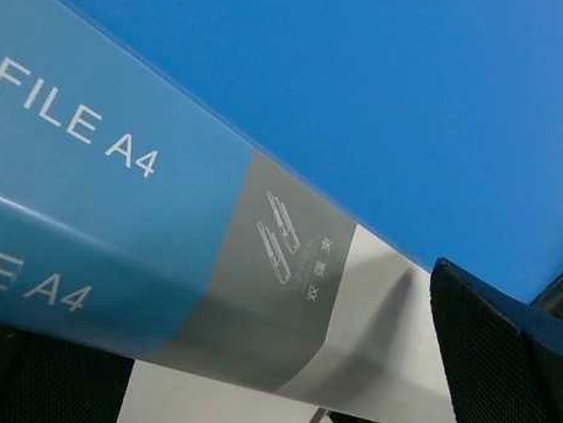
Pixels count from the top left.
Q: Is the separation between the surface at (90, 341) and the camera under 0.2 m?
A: yes
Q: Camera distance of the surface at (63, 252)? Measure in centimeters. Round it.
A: Approximately 8 cm.
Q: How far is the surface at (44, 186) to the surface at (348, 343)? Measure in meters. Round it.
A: Around 0.09 m, point to point.
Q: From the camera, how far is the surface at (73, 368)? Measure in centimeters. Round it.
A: About 10 cm.
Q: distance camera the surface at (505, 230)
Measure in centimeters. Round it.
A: Maybe 21 cm.
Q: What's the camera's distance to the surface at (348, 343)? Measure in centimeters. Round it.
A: Approximately 13 cm.
